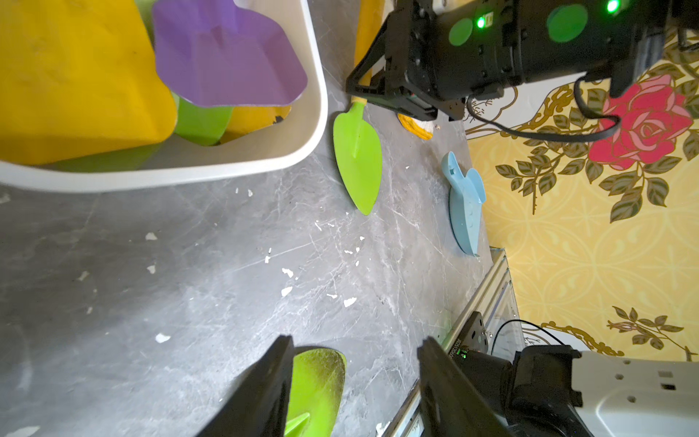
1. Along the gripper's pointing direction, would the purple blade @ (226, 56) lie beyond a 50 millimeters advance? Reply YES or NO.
YES
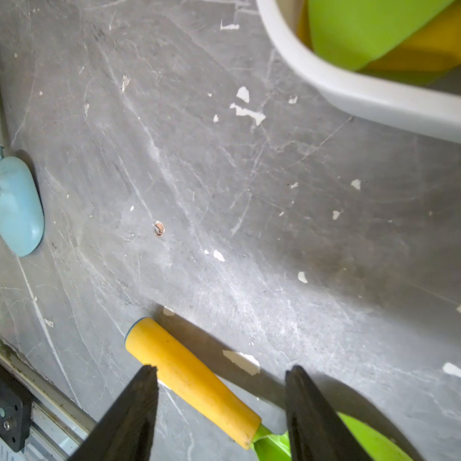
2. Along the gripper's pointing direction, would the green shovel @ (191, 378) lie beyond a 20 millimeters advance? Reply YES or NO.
YES
